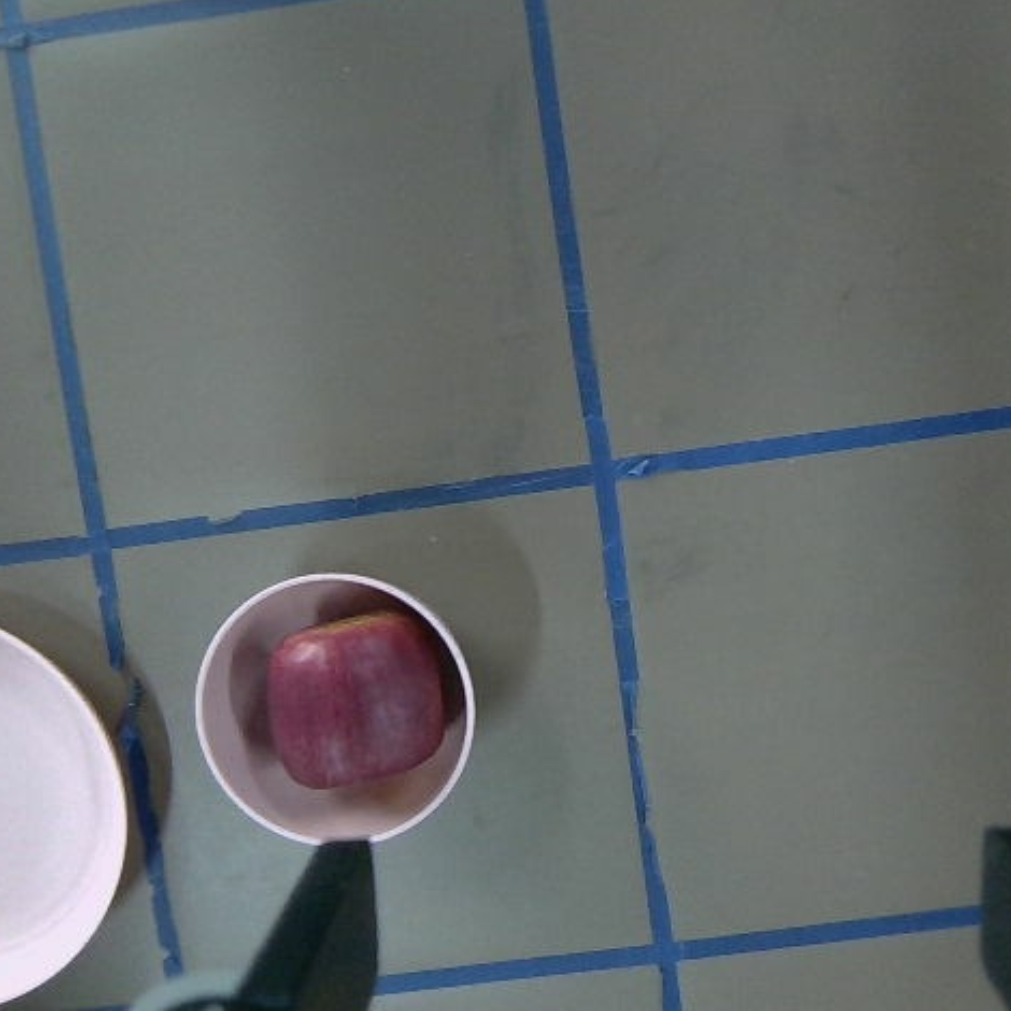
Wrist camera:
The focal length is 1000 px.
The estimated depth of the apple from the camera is 414 millimetres.
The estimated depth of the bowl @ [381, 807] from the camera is 443 millimetres.
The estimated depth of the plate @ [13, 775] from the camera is 479 millimetres.
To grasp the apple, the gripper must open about 73 millimetres.
